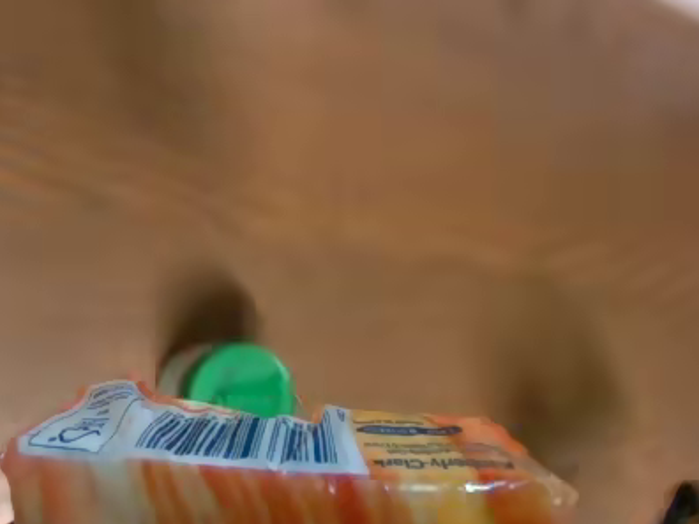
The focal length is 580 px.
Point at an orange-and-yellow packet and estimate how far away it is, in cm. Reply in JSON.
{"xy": [216, 519], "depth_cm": 6.4}
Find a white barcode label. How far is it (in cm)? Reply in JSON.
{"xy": [117, 426], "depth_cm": 7.2}
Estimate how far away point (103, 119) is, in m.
0.386
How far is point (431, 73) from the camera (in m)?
0.504
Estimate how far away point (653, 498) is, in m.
0.602
